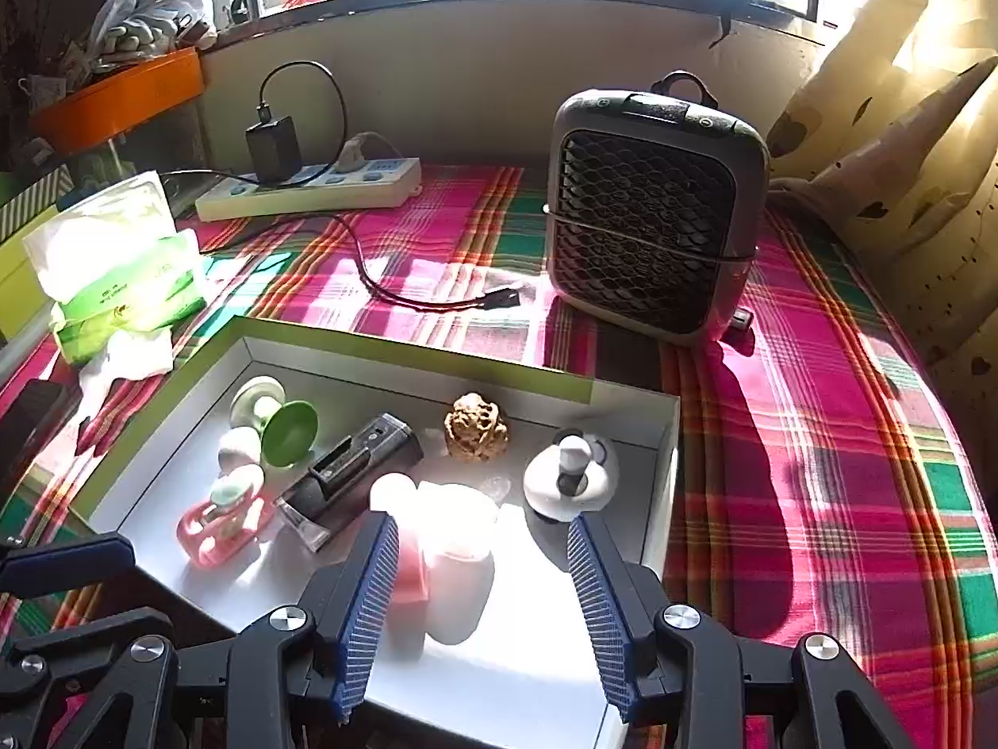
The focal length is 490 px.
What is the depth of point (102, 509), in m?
0.180
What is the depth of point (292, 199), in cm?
43.0
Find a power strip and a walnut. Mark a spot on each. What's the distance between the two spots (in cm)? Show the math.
Power strip: at (383, 182), depth ≈ 41.0 cm
Walnut: at (475, 425), depth ≈ 19.9 cm
Offset across the image ≈ 22.7 cm
Depth offset = 41.0 − 19.9 = 21.1 cm
Total distance = √(offset across the image² + depth offset²) = √(22.7² + 21.1²) = 31.0 cm
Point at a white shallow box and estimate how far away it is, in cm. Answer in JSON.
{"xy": [520, 687], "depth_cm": 14.8}
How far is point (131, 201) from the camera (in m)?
0.286
